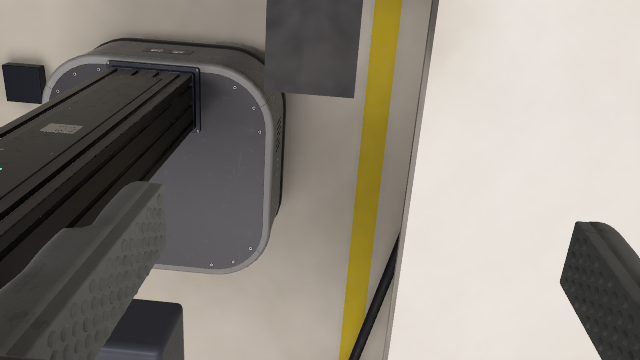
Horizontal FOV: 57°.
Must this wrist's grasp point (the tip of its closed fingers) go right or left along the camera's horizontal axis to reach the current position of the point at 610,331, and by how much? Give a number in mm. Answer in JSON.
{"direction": "right", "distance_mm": 52}

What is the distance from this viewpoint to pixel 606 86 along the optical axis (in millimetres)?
501

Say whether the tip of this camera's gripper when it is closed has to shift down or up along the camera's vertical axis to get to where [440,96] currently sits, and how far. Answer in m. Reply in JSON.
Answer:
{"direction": "up", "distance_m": 0.088}

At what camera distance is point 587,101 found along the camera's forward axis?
0.507 meters

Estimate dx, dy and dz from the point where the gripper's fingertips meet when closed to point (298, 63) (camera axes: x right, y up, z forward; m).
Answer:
(-0.026, 0.090, 0.218)

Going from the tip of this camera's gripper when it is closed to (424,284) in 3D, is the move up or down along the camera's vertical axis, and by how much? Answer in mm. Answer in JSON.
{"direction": "down", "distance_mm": 90}

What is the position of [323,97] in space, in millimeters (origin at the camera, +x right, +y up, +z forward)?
(8, 196, 1396)

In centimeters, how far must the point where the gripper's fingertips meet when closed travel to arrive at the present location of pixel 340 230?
137.6

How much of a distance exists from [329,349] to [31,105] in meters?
1.029

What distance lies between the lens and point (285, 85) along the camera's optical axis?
387 mm

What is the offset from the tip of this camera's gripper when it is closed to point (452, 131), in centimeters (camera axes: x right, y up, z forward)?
(10.7, 5.8, 36.4)

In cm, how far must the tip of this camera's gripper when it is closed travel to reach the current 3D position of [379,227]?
137.1

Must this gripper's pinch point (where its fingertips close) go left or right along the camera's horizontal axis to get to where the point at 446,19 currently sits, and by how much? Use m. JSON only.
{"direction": "right", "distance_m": 0.093}

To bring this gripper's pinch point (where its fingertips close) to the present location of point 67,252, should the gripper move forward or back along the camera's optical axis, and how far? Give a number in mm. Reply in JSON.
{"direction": "back", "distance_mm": 39}

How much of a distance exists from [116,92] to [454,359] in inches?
26.64

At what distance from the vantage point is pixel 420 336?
0.616 meters

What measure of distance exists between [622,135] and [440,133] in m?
0.158

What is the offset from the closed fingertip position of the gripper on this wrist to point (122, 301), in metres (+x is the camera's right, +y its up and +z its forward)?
(-0.058, -0.014, -0.026)

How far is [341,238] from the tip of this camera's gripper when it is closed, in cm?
138.8

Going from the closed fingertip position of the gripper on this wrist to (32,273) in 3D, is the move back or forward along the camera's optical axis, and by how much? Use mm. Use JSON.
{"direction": "back", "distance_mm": 46}
